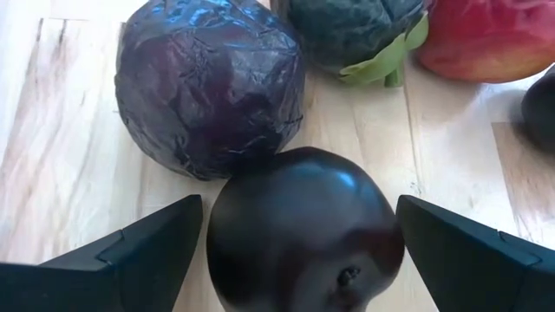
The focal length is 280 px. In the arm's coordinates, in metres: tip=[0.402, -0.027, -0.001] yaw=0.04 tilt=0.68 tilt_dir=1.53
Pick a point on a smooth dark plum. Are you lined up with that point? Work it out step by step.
Smooth dark plum: pixel (303, 229)
Spot straight below the gripper: (305, 207)
Gap right in the picture ≈ -0.005 m
Gap up in the picture ≈ -0.012 m
Picture right, in the arm's axes = (cos(yaw), sin(yaw)) = (cos(0.04), sin(0.04)) = (0.999, 0.040)
Picture up, in the arm's axes = (-sin(yaw), cos(yaw)) = (-0.040, 0.999)
Move = gap right * picture right + gap up * picture up = -0.005 * (0.999, 0.040) + (-0.012) * (-0.040, 0.999) = (-0.005, -0.012) m
New position = tip + move = (0.402, -0.027) + (-0.005, -0.012) = (0.397, -0.039) m
Length of the move = sqrt((-0.005)^2 + (-0.012)^2) = 0.013 m
Lined up (within 0.02 m)? 0.013 < 0.02, so yes
